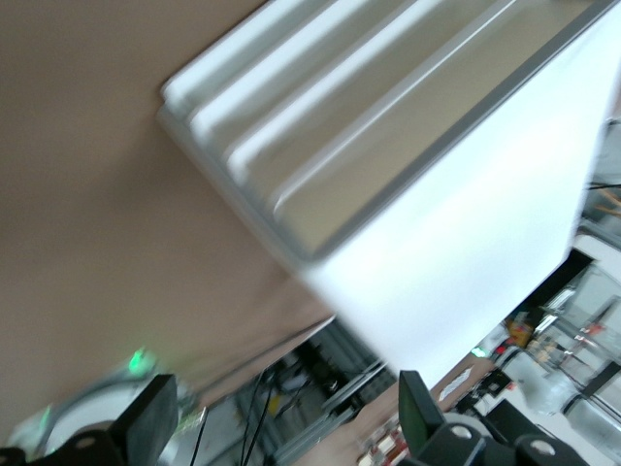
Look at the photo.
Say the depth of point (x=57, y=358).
Approximately 19 in.
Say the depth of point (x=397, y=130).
Approximately 10 in.
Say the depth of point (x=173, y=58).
Approximately 14 in.
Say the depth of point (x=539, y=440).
Approximately 4 in.
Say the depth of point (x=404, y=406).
Approximately 6 in.
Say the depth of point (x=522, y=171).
Approximately 11 in.
